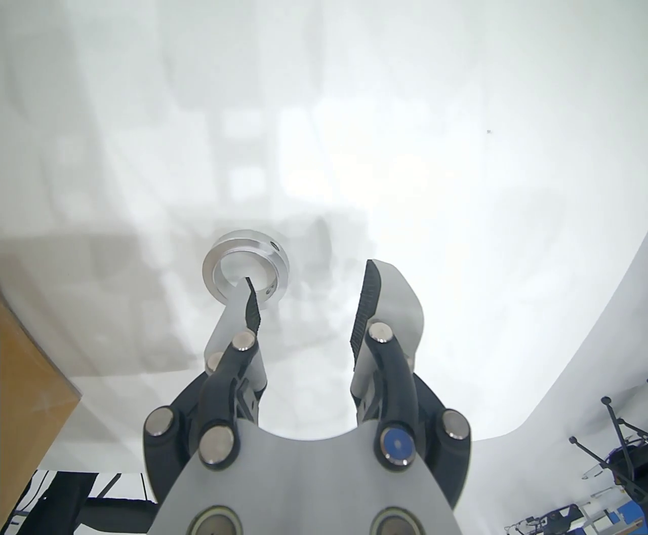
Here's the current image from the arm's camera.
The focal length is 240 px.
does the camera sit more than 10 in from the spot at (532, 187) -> no
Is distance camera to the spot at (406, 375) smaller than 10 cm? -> yes
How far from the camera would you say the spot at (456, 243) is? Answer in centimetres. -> 16.0 cm
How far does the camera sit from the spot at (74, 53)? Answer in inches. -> 3.7 in
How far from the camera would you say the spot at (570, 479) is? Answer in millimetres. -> 2045 mm
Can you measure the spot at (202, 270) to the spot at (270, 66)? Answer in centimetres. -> 11.0 cm
